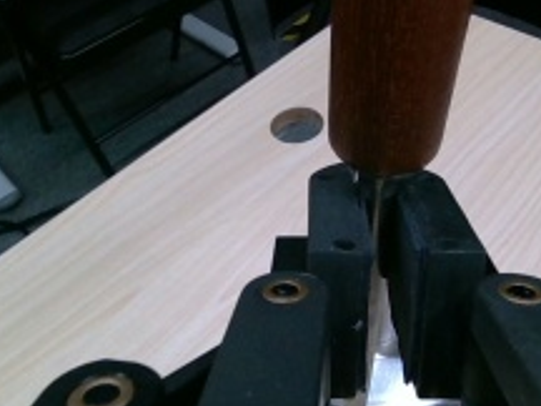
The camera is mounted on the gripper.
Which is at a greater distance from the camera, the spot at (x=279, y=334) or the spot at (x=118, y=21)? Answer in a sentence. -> The more distant is the spot at (x=118, y=21).
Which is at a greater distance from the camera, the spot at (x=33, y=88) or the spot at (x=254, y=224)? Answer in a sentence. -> The more distant is the spot at (x=33, y=88).
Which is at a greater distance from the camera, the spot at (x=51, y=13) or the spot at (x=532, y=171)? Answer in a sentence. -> The more distant is the spot at (x=51, y=13).
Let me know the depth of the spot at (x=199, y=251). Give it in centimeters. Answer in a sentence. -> The depth is 43.0 centimeters.
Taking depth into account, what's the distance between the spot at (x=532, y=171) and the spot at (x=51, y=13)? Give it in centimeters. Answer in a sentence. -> It's about 102.9 centimeters.
